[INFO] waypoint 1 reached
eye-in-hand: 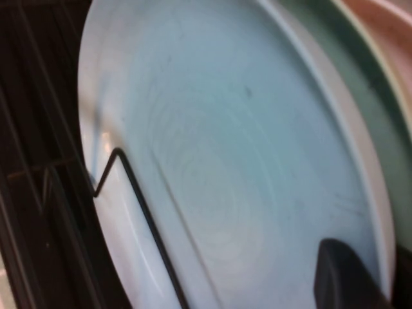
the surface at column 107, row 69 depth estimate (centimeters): 19.5
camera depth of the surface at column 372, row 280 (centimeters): 8.8
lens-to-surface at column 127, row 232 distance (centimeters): 22.8
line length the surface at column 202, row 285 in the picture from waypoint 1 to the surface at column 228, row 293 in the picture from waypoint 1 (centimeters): 1.8
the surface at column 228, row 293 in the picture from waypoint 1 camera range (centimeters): 18.1
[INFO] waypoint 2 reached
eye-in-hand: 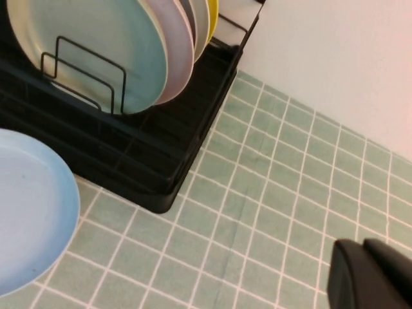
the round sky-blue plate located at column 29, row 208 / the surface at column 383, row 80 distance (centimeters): 51.2
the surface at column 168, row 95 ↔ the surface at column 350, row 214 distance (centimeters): 32.8
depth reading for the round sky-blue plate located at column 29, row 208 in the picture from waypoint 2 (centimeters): 42.7
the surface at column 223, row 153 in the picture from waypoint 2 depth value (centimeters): 56.0
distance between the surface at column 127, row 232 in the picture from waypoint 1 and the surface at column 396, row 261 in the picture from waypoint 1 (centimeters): 15.9
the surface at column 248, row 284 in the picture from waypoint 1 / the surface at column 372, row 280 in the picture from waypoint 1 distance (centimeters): 8.8
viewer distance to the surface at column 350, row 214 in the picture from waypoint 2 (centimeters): 58.0
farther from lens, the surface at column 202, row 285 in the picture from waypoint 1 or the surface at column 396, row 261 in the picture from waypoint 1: surface at column 202, row 285 in the picture from waypoint 1
